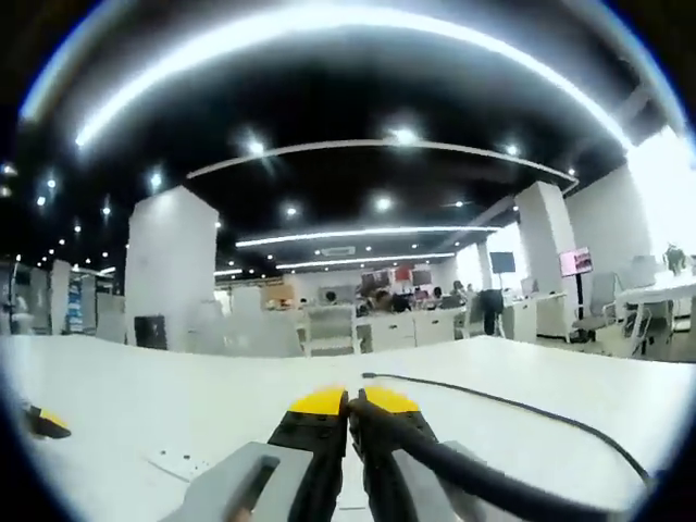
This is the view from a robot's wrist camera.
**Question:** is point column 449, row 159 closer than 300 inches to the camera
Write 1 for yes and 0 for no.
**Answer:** 1

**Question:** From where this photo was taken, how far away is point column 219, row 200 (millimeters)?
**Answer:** 3372 millimeters

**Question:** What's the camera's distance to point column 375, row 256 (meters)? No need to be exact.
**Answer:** 5.02 meters

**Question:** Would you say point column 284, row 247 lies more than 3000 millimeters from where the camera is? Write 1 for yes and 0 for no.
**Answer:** 1

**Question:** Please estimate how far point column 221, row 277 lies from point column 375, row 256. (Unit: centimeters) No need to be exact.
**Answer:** 372 centimeters

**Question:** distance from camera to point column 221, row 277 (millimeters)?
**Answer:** 4961 millimeters

